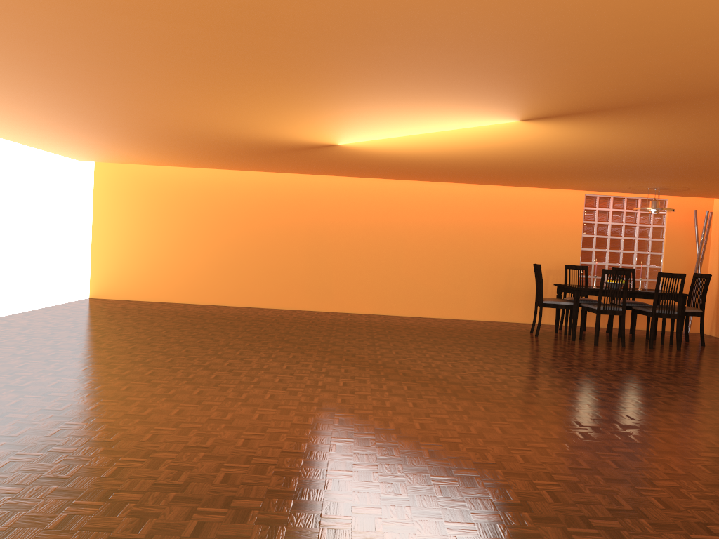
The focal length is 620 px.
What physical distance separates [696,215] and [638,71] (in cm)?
605

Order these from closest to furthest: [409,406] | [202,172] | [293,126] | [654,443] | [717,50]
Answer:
[717,50], [654,443], [409,406], [293,126], [202,172]

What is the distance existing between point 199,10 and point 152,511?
67.9 inches

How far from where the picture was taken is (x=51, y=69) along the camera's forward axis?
3153 millimetres

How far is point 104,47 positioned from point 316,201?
534cm

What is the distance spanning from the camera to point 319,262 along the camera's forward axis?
317 inches

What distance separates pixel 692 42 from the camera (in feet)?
7.28

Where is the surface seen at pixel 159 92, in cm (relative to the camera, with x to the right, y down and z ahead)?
(-114, -100, 354)

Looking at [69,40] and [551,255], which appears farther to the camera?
[551,255]

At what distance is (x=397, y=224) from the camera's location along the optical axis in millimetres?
8034

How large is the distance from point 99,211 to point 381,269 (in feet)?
12.2

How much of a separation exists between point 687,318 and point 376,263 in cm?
372

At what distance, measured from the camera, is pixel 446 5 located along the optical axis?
201 centimetres

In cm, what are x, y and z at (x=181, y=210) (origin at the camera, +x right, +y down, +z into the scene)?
(-229, -76, 802)

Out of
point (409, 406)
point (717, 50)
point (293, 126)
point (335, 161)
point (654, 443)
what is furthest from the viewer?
point (335, 161)

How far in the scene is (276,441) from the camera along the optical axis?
9.35 ft

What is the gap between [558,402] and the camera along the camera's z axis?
391cm

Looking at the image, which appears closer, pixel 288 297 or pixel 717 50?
pixel 717 50

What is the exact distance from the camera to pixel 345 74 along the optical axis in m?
2.91

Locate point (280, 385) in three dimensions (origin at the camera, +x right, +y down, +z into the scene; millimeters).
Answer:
(-498, 733, 3928)

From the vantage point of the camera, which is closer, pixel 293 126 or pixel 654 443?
pixel 654 443

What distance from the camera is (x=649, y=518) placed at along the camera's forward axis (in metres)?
2.24

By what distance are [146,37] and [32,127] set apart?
3154mm
